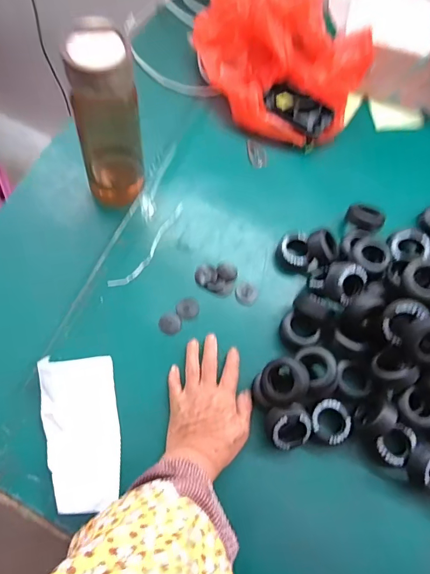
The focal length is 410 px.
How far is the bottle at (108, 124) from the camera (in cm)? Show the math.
Edge pixels: (89, 17), (123, 207)
Real size ≈ 22.8 cm
Size in the image = √((123 − 89)² + (207 − 17)²) = 193 px
Depth = focal length × real size / size in the image = 410 × 22.8 / 193 = 48.4 cm
